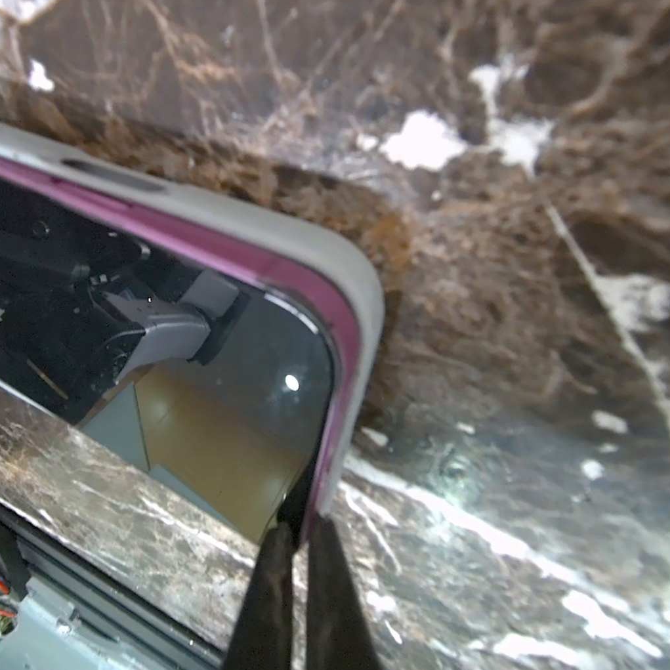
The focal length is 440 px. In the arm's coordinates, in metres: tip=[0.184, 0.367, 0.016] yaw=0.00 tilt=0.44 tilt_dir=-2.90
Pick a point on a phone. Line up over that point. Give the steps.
Phone: pixel (176, 316)
Spot straight below the gripper: (324, 477)
Error right in the image ≈ -0.025 m
Error up in the image ≈ 0.046 m
Image right, in the arm's axes = (cos(yaw), sin(yaw)) = (cos(0.00), sin(0.00)) = (1.000, 0.000)
Image up, in the arm's axes = (-sin(yaw), cos(yaw)) = (0.000, 1.000)
Move = error right × image right + error up × image up = -0.025 × (1.000, 0.000) + 0.046 × (0.000, 1.000) = (-0.025, 0.046) m
Target = tip + move = (0.184, 0.367) + (-0.025, 0.046) = (0.159, 0.413) m
Length of the move = √((-0.025)² + 0.046²) = 0.052 m
Already lined up (within 0.02 m)? 0.052 ≥ 0.02, so no
